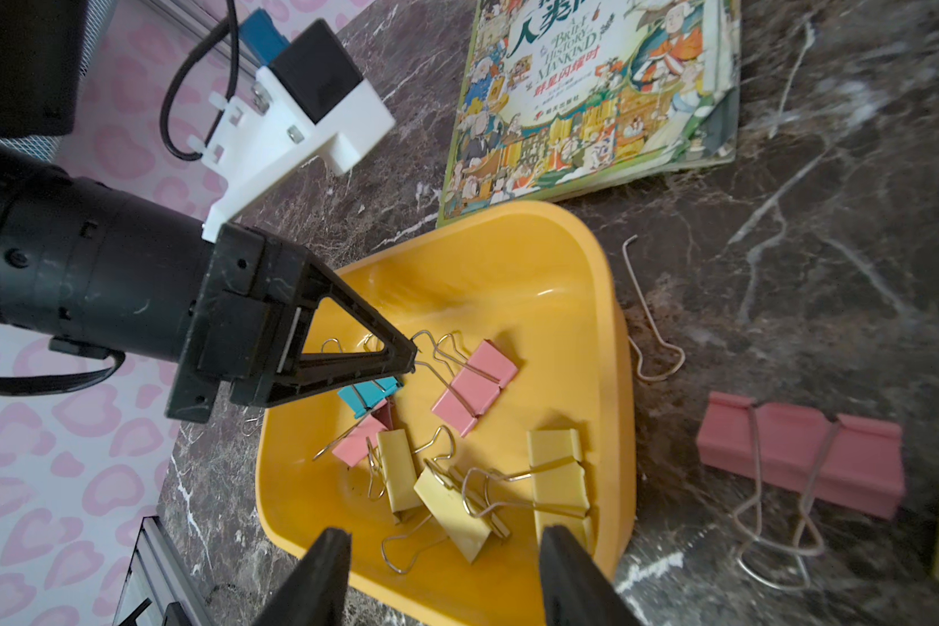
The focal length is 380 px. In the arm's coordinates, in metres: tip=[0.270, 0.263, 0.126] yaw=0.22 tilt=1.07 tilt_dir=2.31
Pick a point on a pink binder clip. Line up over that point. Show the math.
Pink binder clip: pixel (478, 391)
Spot straight below the gripper: (600, 533)
Offset right in the image ≈ -0.060 m
Offset up in the image ≈ 0.068 m
Image right, in the arm's axes = (cos(yaw), sin(yaw)) = (cos(0.22), sin(0.22)) = (0.976, 0.218)
Image up, in the arm's axes = (-sin(yaw), cos(yaw)) = (-0.218, 0.976)
Move = offset right · image right + offset up · image up = -0.060 · (0.976, 0.218) + 0.068 · (-0.218, 0.976) = (-0.073, 0.053) m
Goal = tip + move = (0.270, 0.263) + (-0.073, 0.053) = (0.197, 0.316) m
Length of the move = √((-0.073)² + 0.053²) = 0.090 m
Lined up to begin with (within 0.02 m)? 0.090 ≥ 0.02, so no
